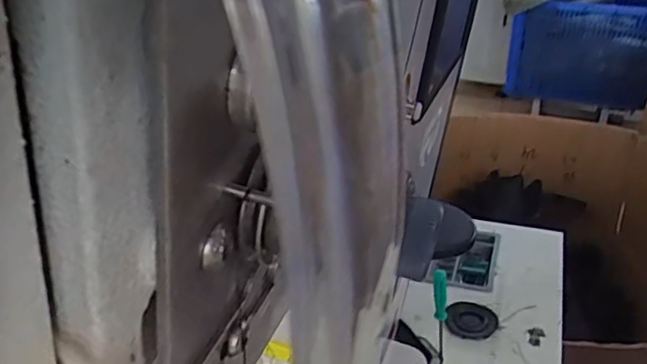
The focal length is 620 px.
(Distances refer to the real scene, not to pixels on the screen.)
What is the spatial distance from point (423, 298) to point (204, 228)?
530mm

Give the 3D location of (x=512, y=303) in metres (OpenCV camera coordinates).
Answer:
(0.193, 0.124, 0.635)

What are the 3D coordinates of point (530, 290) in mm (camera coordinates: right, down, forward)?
(217, 114, 652)

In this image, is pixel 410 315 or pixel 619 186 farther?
pixel 619 186

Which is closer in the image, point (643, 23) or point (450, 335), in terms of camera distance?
point (450, 335)

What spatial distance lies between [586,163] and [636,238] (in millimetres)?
202

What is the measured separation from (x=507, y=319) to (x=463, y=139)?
0.807 metres

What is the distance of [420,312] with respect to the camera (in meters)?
0.613

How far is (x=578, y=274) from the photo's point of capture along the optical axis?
49.70 inches

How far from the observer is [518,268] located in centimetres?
68.6

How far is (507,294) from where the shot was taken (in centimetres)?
64.8

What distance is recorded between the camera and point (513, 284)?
26.04 inches

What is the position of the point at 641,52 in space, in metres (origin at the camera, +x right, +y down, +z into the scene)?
(1.234, -0.501, 2.407)

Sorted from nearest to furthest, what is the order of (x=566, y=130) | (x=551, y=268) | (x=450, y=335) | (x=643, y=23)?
(x=450, y=335) < (x=551, y=268) < (x=566, y=130) < (x=643, y=23)

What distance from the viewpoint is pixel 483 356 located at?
57.6 cm

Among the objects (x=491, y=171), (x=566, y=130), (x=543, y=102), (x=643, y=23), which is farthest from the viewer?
(x=543, y=102)

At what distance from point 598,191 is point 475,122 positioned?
0.315 metres

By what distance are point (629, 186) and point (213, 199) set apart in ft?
4.677

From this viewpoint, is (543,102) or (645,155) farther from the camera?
(543,102)

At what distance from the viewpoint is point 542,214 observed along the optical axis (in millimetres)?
1323

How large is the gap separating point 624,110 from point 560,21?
45.5 centimetres

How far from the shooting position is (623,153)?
4.416 feet

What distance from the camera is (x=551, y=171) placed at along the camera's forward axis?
1.364m
